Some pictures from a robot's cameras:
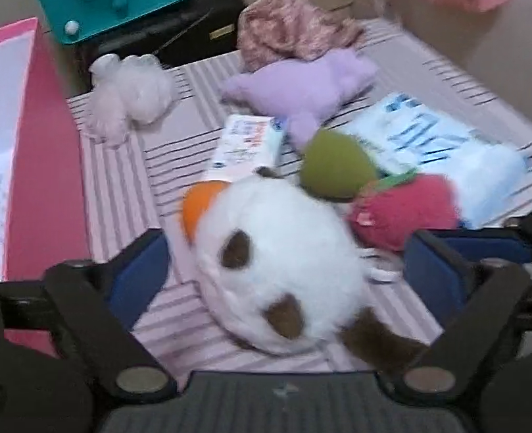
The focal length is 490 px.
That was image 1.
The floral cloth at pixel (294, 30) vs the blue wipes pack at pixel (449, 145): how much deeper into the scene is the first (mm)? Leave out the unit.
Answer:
52
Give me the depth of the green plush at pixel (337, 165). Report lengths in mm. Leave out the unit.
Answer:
287
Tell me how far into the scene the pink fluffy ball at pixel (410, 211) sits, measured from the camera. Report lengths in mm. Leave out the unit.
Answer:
234
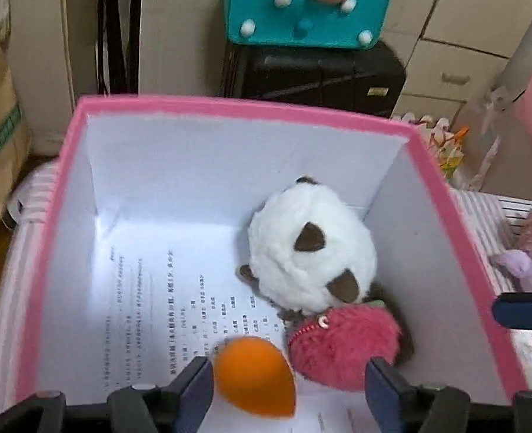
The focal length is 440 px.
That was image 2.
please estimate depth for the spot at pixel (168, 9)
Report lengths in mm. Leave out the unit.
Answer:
826
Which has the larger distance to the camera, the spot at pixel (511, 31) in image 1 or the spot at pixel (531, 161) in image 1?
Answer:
spot at pixel (511, 31) in image 1
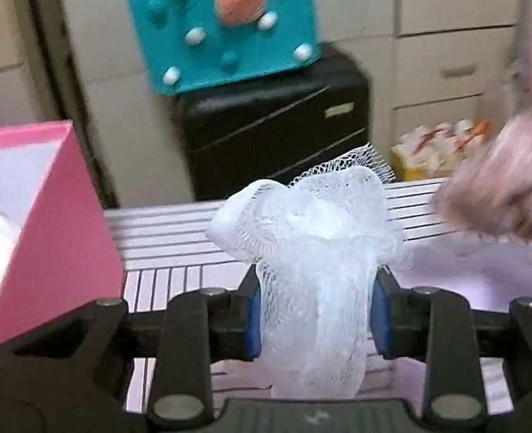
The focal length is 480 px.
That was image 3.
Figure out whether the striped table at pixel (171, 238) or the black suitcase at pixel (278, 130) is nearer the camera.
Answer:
striped table
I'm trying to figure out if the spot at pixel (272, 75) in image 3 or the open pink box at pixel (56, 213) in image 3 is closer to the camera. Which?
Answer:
open pink box at pixel (56, 213) in image 3
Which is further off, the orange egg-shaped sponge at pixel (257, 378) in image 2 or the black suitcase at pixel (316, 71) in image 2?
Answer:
black suitcase
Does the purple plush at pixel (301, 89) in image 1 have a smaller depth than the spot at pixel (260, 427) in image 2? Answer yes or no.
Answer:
No.
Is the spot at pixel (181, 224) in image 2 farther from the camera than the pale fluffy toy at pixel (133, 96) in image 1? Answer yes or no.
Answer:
No.
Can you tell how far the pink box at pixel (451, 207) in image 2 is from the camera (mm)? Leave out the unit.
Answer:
223
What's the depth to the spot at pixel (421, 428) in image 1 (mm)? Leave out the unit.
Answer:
53
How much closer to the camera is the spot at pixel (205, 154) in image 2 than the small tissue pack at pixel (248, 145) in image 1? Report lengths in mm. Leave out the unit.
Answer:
61
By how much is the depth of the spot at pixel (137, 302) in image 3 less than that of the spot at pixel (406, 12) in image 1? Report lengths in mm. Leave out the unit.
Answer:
878
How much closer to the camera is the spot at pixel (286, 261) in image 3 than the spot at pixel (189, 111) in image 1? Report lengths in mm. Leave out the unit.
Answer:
253
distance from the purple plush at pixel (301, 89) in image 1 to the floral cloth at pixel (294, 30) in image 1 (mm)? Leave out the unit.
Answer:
50
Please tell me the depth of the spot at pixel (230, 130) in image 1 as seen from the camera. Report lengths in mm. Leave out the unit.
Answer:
331
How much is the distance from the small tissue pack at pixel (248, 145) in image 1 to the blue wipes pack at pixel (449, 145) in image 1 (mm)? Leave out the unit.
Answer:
131
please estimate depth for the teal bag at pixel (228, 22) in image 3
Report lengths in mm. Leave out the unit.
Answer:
679
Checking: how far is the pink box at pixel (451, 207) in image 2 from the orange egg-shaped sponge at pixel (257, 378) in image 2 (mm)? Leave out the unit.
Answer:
139
